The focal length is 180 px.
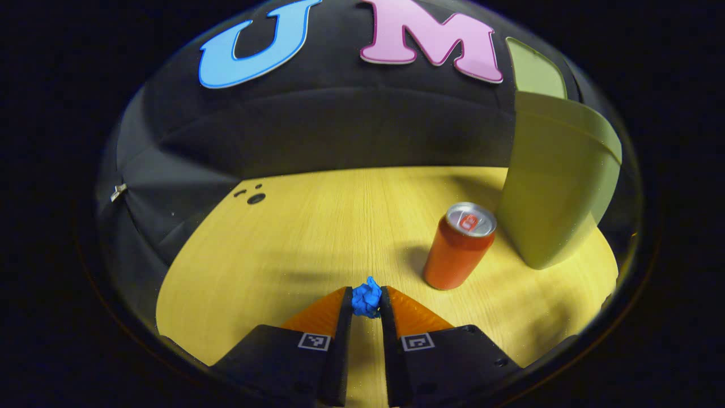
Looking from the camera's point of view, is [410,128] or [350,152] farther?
[350,152]

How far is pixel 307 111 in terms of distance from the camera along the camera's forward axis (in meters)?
0.325

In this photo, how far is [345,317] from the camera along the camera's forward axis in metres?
0.092

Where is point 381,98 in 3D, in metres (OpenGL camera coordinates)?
(0.040, 0.262, -0.312)

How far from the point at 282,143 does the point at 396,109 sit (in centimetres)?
27.9

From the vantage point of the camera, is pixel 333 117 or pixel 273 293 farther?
pixel 333 117

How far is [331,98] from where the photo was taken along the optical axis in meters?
0.305

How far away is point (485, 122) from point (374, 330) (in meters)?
0.539

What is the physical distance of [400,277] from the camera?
0.215 metres

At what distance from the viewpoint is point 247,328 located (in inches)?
5.63

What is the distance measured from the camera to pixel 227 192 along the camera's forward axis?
476 millimetres

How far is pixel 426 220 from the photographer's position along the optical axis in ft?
1.004

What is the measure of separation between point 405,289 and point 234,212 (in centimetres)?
40.9

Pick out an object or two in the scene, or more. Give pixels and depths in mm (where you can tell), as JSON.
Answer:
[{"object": "green bin", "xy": [558, 181]}, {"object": "red pop can", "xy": [457, 247], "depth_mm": 142}, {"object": "blue crumpled paper", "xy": [366, 299], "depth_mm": 123}, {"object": "round wooden table", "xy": [317, 226], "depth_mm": 306}]

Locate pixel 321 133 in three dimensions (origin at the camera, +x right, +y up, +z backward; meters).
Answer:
(-0.094, 0.197, -0.373)

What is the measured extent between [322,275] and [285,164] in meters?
0.358

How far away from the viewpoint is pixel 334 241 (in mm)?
277

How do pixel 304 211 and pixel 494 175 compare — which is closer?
pixel 304 211
